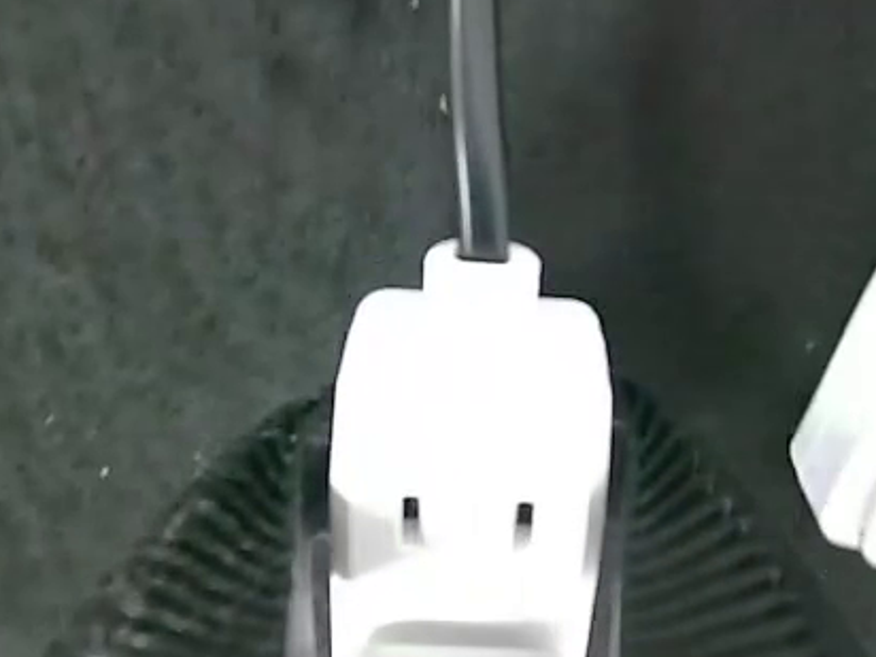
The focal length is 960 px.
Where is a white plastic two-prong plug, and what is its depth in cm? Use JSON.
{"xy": [470, 415], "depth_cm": 10.3}
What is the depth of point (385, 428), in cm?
10.2
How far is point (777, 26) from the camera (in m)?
0.124
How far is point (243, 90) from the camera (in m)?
0.130
